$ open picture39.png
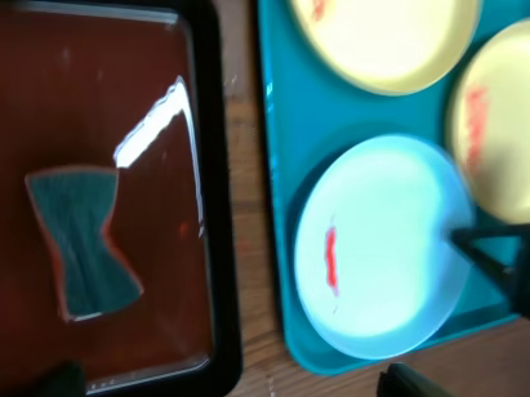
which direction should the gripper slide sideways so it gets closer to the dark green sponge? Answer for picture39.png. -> left
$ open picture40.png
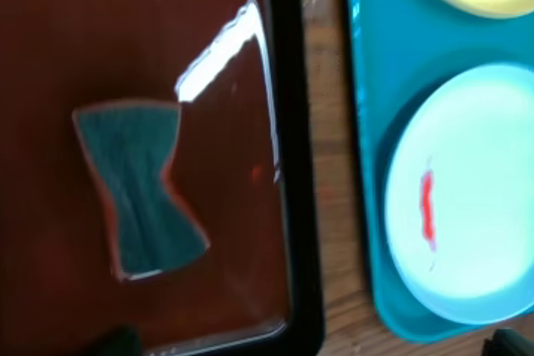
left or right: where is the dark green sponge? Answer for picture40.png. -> left
